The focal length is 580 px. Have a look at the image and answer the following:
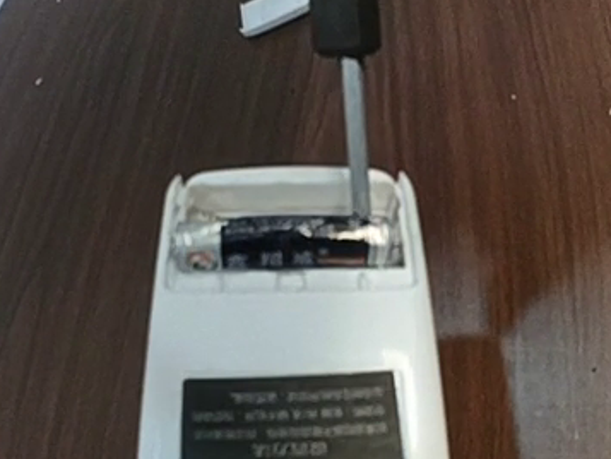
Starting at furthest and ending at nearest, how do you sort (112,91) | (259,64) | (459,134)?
(112,91), (259,64), (459,134)

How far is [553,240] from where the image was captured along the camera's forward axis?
197 millimetres

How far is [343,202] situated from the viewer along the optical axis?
0.415 ft

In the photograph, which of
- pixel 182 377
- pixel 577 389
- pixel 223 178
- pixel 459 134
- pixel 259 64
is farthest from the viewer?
pixel 259 64

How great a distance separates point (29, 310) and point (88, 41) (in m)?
0.22

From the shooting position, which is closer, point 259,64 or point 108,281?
point 108,281

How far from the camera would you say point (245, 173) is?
0.13m

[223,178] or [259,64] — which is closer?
[223,178]

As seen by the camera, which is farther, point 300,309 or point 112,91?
point 112,91

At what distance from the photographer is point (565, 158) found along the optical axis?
20.8 cm

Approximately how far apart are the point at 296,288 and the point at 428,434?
3.6 cm

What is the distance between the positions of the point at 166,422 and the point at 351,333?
3.6 cm

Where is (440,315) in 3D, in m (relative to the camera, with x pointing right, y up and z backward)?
(0.049, -0.031, -0.203)

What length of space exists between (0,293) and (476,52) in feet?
0.98

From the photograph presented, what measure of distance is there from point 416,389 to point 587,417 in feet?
0.35

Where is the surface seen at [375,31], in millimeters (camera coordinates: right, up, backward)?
(13, 37, -103)

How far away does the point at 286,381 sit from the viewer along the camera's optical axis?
96mm

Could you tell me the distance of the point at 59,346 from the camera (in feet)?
0.91

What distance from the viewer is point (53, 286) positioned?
0.981ft

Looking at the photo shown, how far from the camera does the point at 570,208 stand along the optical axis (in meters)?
0.20

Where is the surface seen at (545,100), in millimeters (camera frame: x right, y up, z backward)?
(100, 54, -223)

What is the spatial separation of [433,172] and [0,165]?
0.32 metres

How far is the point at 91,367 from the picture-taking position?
0.860ft
